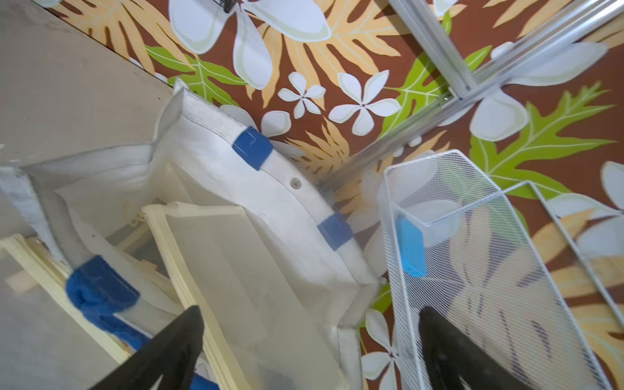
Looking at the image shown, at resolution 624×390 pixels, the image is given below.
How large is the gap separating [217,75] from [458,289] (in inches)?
21.19

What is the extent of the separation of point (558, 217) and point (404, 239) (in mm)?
163

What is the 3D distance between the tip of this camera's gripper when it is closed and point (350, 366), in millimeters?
165

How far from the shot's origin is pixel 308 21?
1.148ft

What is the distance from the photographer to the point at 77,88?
0.35 meters

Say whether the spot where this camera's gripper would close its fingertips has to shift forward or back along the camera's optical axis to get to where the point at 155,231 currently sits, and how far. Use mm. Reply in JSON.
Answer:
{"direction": "forward", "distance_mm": 99}

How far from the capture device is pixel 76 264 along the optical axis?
126 mm

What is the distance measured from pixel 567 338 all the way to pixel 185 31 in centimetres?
63.3

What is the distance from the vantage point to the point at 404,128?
466 mm

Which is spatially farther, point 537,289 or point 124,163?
point 537,289

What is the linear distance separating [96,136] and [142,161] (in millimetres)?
262

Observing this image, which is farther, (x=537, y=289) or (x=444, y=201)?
(x=444, y=201)

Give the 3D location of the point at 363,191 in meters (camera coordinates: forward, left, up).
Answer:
(0.544, -0.133, 0.005)

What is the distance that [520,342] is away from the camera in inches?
9.03

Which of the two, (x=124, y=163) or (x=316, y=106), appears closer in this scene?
(x=124, y=163)

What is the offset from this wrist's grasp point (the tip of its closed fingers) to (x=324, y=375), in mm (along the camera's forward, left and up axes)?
(109, -12, -107)

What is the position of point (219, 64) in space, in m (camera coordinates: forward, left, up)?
(0.425, 0.177, 0.235)

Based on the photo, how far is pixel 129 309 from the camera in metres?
0.14

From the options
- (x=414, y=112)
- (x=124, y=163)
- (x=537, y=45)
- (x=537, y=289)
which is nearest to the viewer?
(x=124, y=163)

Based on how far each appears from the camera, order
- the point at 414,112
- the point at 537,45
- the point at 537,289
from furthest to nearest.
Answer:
the point at 414,112 > the point at 537,45 > the point at 537,289

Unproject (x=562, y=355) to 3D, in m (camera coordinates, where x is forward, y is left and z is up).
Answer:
(0.204, -0.236, -0.141)

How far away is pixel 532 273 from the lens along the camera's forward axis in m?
0.24

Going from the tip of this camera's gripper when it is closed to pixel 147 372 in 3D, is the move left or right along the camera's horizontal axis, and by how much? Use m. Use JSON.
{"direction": "left", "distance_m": 0.048}

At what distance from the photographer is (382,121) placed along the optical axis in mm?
484

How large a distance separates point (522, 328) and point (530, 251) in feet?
0.26

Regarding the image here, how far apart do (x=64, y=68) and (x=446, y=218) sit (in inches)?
25.52

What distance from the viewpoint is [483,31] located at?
0.33 metres
